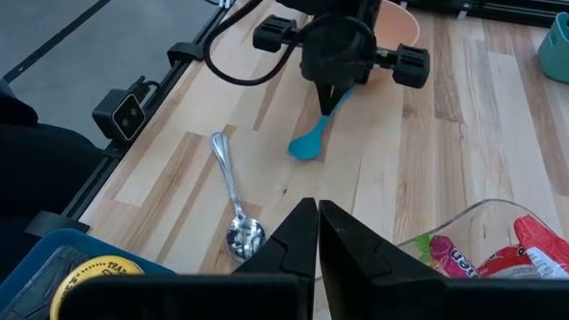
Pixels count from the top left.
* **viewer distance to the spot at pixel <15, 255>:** 34 centimetres.
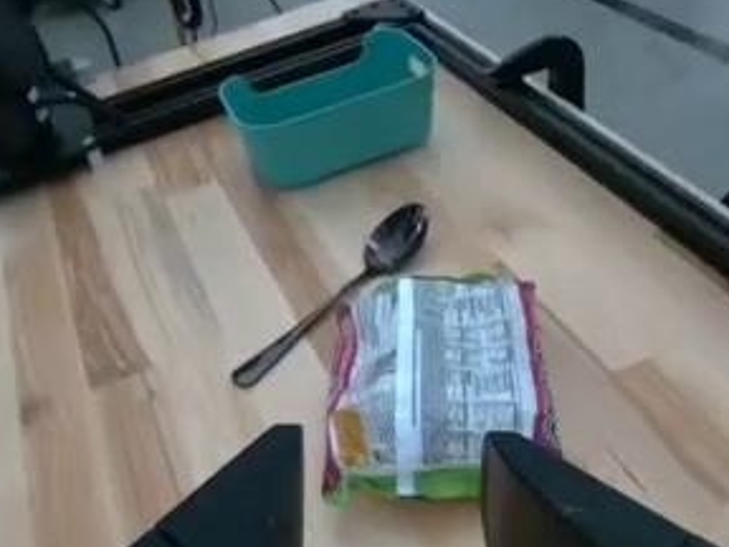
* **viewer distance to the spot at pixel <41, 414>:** 47 centimetres.
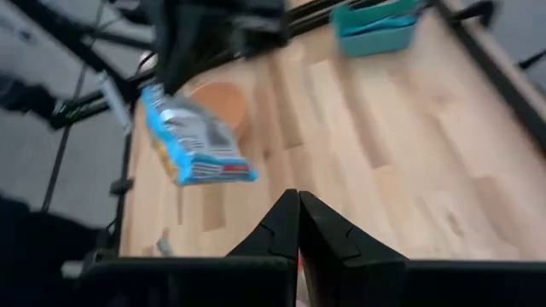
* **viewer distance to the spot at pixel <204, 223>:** 51 centimetres.
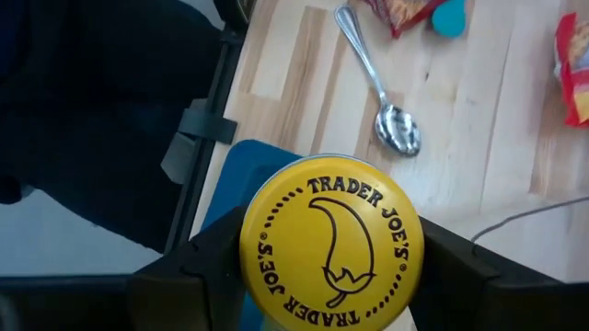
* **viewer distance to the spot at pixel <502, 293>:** 5 centimetres.
